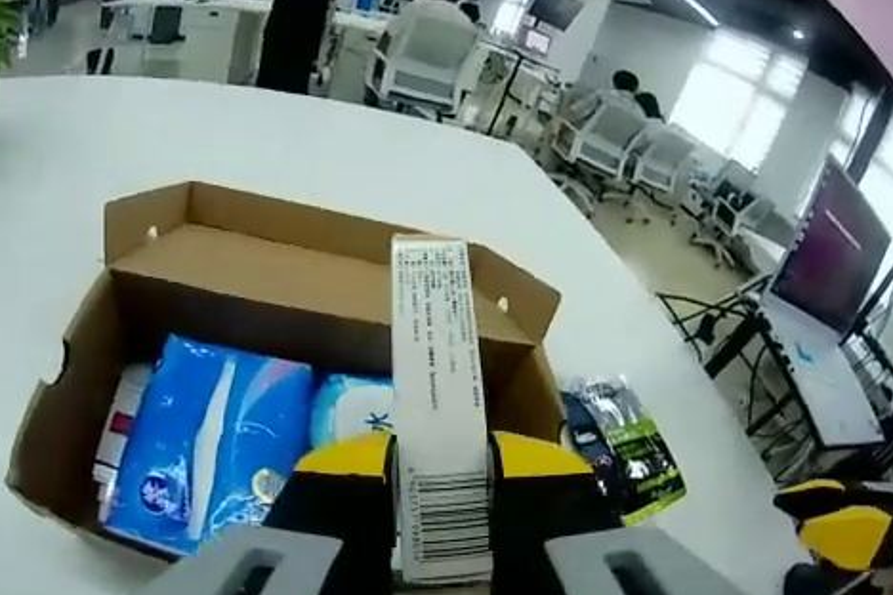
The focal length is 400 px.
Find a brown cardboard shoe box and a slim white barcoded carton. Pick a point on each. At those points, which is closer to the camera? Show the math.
Brown cardboard shoe box: at (218, 266), depth ~ 24.9 cm
Slim white barcoded carton: at (436, 338), depth ~ 12.7 cm
Compare the depths: 12.7 < 24.9
Answer: slim white barcoded carton
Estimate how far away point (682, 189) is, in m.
3.867
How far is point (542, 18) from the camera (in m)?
2.838
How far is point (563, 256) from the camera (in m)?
0.587
